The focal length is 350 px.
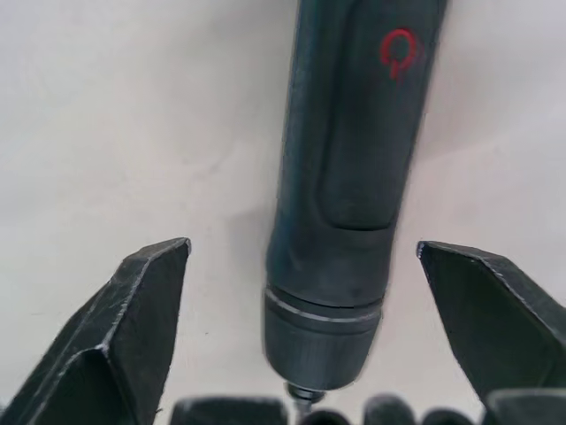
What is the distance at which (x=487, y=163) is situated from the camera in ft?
0.363

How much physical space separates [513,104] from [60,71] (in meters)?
0.141

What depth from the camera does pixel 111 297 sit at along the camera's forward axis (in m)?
0.066

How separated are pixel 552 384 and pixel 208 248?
3.92 inches

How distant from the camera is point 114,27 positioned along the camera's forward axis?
0.102m

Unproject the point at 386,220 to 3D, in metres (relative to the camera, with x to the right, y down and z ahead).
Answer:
(0.028, 0.003, 0.093)

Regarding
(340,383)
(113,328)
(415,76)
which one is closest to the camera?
(113,328)

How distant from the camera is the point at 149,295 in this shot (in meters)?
0.073

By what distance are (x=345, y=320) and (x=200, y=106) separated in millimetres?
78

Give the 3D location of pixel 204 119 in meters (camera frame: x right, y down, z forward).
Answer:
(-0.025, -0.029, 0.111)

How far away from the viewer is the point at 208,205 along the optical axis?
120 mm

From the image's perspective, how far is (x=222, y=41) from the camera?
102mm

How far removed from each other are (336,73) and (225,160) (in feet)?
0.161

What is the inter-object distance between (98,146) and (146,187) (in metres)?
0.020

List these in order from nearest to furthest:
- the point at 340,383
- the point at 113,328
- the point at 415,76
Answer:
the point at 113,328, the point at 415,76, the point at 340,383

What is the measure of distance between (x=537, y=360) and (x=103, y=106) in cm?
12.9

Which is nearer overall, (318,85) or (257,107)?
(318,85)

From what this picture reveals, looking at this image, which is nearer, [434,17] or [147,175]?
[434,17]

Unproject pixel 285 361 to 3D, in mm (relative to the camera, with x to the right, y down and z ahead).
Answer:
(1, 45, 103)

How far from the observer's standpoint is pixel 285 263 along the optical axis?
0.324 ft

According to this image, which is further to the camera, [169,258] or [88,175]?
[88,175]

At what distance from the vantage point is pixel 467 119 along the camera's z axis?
0.106 metres

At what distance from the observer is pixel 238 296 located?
0.413ft
